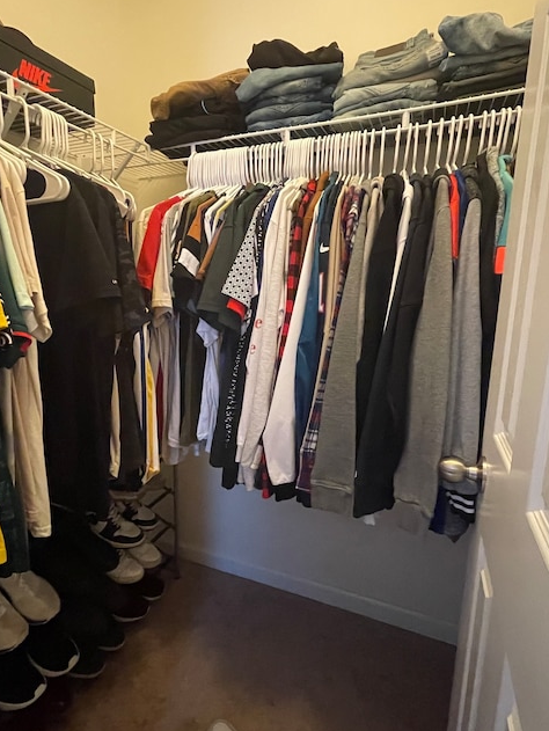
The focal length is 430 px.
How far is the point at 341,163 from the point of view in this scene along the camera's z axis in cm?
125

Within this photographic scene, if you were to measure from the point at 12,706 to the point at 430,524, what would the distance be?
3.73 feet

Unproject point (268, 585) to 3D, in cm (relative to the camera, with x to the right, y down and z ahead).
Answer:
(-3, 94, 185)

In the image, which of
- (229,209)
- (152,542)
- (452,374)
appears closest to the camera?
(452,374)

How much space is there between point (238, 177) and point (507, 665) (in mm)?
1334

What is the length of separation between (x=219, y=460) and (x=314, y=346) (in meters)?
0.40

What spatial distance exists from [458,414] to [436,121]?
0.82 m

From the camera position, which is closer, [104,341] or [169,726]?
[104,341]

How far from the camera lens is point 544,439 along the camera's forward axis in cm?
47

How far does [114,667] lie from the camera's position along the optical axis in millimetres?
1428

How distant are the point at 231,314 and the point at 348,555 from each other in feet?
3.73

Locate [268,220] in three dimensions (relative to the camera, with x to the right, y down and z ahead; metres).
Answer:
(-0.02, -0.39, 1.13)

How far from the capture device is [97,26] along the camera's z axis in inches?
62.6

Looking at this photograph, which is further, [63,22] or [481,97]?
[63,22]

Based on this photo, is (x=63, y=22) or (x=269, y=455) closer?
(x=269, y=455)

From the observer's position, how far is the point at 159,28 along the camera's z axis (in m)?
1.67

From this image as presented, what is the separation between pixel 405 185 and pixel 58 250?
2.75ft

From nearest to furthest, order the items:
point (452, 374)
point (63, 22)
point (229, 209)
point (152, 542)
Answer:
1. point (452, 374)
2. point (229, 209)
3. point (63, 22)
4. point (152, 542)

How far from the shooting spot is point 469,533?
145 cm

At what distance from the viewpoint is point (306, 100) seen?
4.20 ft

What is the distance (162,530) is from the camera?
188 cm

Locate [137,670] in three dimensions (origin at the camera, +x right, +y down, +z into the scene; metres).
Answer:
(-0.46, 1.02, 1.43)

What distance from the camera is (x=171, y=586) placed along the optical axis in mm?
1823
